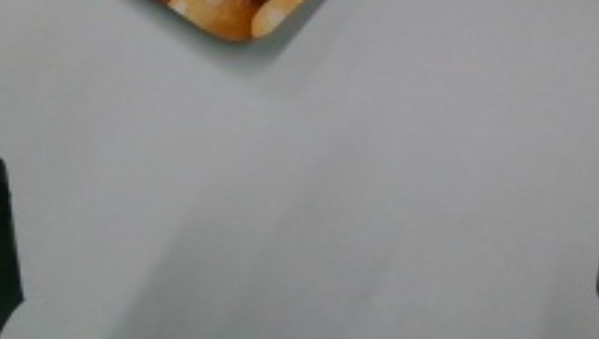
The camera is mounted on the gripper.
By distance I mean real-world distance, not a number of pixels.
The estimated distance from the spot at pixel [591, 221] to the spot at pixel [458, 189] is 1.3 inches.
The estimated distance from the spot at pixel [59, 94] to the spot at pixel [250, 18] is 2.1 inches.
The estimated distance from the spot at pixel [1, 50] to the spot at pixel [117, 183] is 2.1 inches.
